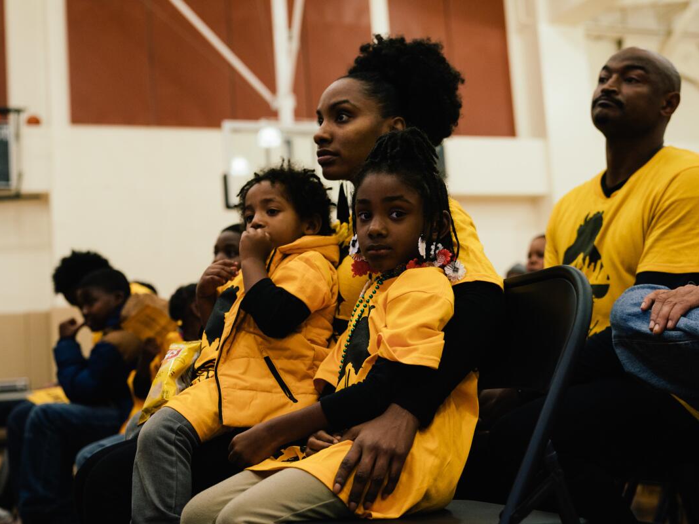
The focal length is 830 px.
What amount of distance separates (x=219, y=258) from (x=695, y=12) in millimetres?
10736

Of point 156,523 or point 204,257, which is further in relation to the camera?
point 204,257

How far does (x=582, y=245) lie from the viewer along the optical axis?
7.69 ft

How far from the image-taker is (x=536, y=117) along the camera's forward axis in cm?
1146

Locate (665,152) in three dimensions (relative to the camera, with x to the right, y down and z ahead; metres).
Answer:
(0.87, -0.30, 2.28)

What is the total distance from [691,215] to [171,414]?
4.42ft

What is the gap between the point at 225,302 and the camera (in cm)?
217

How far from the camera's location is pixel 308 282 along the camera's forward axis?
188cm

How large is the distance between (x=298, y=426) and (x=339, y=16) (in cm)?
1007

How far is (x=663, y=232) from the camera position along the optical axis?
2065mm

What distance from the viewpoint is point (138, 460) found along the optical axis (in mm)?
1813

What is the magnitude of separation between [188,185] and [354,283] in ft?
27.9

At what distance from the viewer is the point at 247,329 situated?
193 centimetres

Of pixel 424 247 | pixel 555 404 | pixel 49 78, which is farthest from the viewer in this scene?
pixel 49 78

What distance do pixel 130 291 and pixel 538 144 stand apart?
8.18 meters

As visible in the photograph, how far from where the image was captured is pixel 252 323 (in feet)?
6.33

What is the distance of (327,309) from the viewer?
1971 millimetres

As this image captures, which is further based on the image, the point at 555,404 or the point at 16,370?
the point at 16,370

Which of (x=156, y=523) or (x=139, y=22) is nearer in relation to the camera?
(x=156, y=523)

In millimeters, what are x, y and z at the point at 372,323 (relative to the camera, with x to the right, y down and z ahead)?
(46, 123, 1653)

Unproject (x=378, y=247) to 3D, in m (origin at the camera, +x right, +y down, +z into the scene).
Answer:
(0.06, -0.03, 1.71)

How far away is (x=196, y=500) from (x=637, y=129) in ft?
5.26

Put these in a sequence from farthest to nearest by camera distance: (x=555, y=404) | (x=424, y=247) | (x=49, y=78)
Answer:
(x=49, y=78) > (x=424, y=247) > (x=555, y=404)
